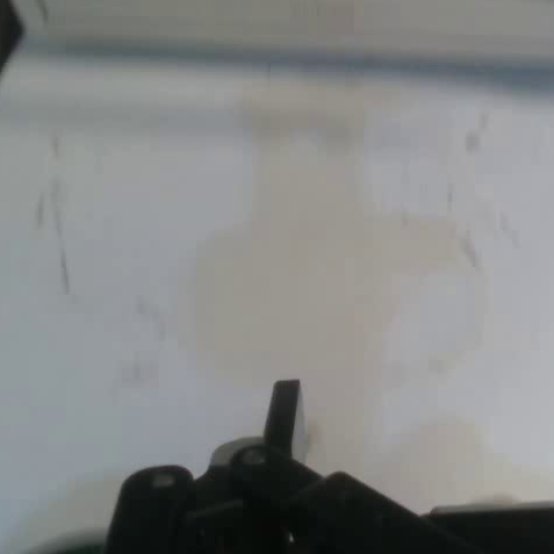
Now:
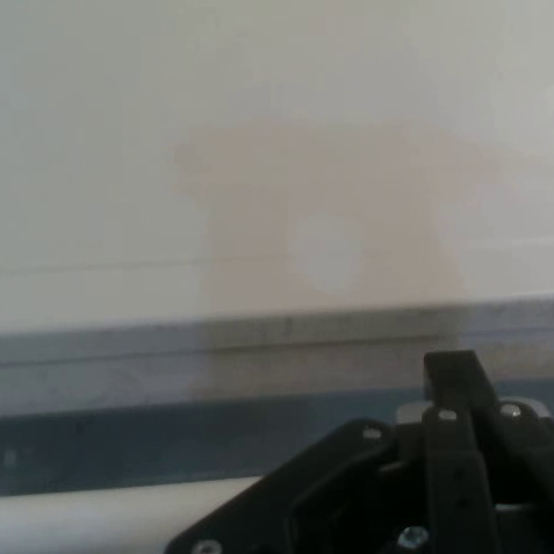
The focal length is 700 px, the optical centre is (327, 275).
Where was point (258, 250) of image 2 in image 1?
out of view
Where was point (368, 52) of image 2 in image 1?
out of view
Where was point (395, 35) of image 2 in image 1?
out of view
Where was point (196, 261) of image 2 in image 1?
out of view
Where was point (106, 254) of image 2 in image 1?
out of view
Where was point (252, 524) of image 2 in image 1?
on the gripper
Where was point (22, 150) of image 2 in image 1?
out of view
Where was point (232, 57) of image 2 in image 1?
out of view
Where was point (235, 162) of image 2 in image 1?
out of view
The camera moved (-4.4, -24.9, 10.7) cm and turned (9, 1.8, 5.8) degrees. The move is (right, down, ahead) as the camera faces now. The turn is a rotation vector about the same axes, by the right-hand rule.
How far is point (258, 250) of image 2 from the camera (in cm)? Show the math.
Match in image 1: out of view, so can't triangulate
Estimated depth ≈ 21.1 cm
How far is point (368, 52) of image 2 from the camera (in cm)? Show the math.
Match in image 1: out of view, so can't triangulate
Estimated depth ≈ 26.6 cm
